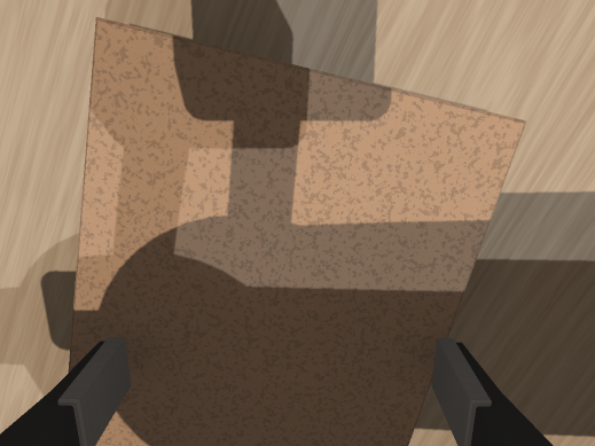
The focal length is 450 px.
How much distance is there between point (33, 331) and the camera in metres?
0.165

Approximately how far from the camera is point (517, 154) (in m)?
0.141

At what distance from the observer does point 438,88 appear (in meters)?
0.136

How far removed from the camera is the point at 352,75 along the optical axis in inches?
5.36

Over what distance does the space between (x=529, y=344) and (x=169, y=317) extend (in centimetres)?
12.6

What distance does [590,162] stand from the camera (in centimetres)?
14.1

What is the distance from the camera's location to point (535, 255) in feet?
0.491

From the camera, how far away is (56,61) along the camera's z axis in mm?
138

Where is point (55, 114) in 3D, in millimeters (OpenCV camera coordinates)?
(-76, -34, 143)

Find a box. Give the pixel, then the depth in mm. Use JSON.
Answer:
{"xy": [268, 271], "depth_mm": 124}

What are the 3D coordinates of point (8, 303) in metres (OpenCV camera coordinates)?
(-0.103, 0.029, 0.162)

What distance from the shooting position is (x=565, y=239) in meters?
0.148
